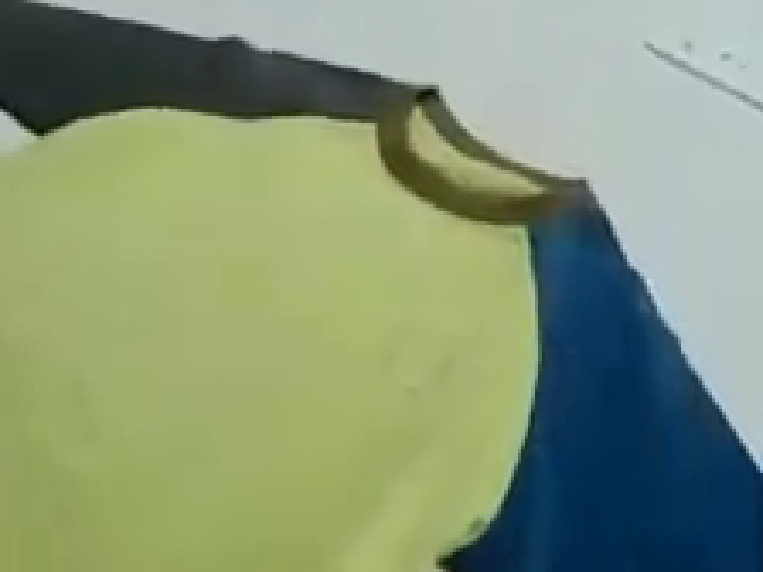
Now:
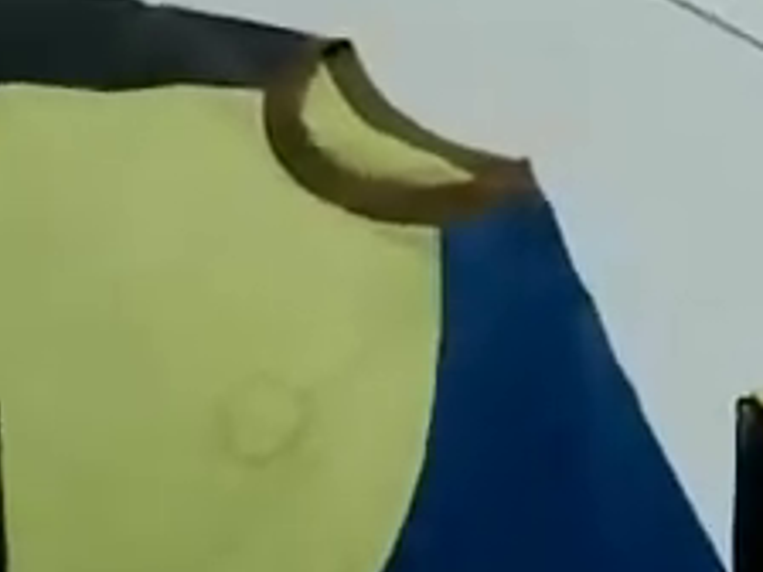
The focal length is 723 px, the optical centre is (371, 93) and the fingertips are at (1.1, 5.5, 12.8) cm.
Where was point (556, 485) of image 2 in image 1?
[633, 415]
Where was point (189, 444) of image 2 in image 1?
[351, 389]
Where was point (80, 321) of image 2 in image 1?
[246, 297]
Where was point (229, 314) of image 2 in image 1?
[373, 290]
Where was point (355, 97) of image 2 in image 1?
[447, 130]
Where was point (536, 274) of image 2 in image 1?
[601, 263]
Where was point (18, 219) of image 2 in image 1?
[178, 217]
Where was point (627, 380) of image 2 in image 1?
[678, 344]
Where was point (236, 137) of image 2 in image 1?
[357, 157]
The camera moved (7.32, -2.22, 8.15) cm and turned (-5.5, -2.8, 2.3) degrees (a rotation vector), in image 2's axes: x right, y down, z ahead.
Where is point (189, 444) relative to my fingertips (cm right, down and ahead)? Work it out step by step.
Same point in image 1: (351, 389)
Lens distortion: too large to triangulate
Estimated depth ≈ 21.9 cm
Right of the camera ≈ -6.2 cm
Down from the camera ≈ 11.9 cm
From the fingertips = (right, down, depth) - fingertips = (-6.2, 11.9, 21.9) - (1.1, 5.5, 12.8) = (-7.3, 6.4, 9.1) cm
Would closing now pinch that exact spot? no
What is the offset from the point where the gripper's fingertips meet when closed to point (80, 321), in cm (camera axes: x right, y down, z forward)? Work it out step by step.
Same point in image 1: (246, 297)
Lens distortion: too large to triangulate
Estimated depth ≈ 25.3 cm
Right of the camera ≈ -11.2 cm
Down from the camera ≈ 8.8 cm
From the fingertips = (right, down, depth) - fingertips = (-11.2, 8.8, 25.3) - (1.1, 5.5, 12.8) = (-12.3, 3.3, 12.5) cm
Would closing now pinch that exact spot? no
